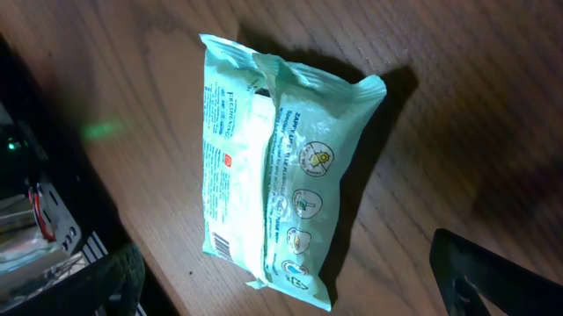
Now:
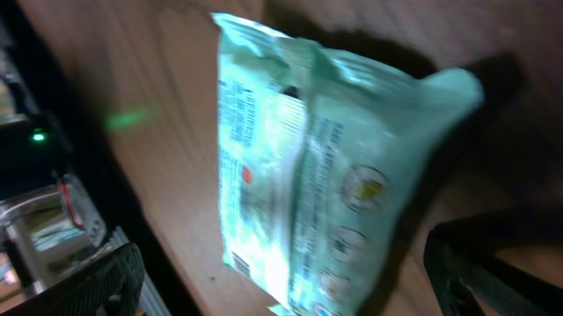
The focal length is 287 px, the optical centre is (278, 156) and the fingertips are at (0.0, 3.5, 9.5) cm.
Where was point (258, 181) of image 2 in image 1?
[237, 164]
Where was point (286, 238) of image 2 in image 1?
[261, 210]
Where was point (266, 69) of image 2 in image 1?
[243, 77]
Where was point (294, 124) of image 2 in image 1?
[266, 115]
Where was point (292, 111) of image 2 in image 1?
[264, 106]
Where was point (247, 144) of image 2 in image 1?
[229, 135]
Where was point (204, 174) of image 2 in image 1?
[184, 172]
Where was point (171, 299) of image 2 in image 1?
[148, 300]
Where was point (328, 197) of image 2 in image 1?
[292, 168]
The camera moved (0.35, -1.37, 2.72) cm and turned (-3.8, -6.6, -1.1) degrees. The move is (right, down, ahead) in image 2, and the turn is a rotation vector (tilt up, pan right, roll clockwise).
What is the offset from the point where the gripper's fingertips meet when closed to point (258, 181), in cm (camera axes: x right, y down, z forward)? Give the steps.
In image 1: (237, 164)
Lens distortion: small
Corrected for the turn = (237, 164) rotated by (3.8, 6.6, 1.1) degrees = (270, 144)
Parallax in y = 144 - 181 = -37 px
Pixels from centre = 144 - 156 = -12 px
Depth = (focal length · move down - pixels from centre · move ahead) / parallax = (287 · (-1.37) - (-12) · 2.72) / (-37) = (-393.19 - (-32.64)) / (-37) = -360.55 / (-37) = 9.7 cm
Right of the camera = (x - centre x) · depth / focal length = (258 - 278) · 9.7 / 287 = -0.7 cm
Down from the camera = (y - centre y) · depth / focal length = (181 - 156) · 9.7 / 287 = 0.8 cm
From the fingertips = (right, down, depth) - fingertips = (-0.7, 0.8, 9.7) - (0.0, 3.5, 9.5) = (-0.7, -2.7, 0.2) cm
Between the fingers? no
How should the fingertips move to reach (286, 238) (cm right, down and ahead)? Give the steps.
In image 1: (261, 210)
Lens distortion: small
Corrected for the turn = (261, 210) rotated by (3.8, 6.6, 1.1) degrees = (293, 190)
Parallax in y = 190 - 238 = -48 px
Pixels from centre = 190 - 156 = 34 px
Depth = (focal length · move down - pixels from centre · move ahead) / parallax = (287 · (-1.37) - 34 · 2.72) / (-48) = (-393.19 - 92.48) / (-48) = -485.67 / (-48) = 10.1 cm
Right of the camera = (x - centre x) · depth / focal length = (286 - 278) · 10.1 / 287 = 0.3 cm
Down from the camera = (y - centre y) · depth / focal length = (238 - 156) · 10.1 / 287 = 2.9 cm
From the fingertips = (right, down, depth) - fingertips = (0.3, 2.9, 10.1) - (0.0, 3.5, 9.5) = (0.3, -0.6, 0.6) cm
Between the fingers? maybe
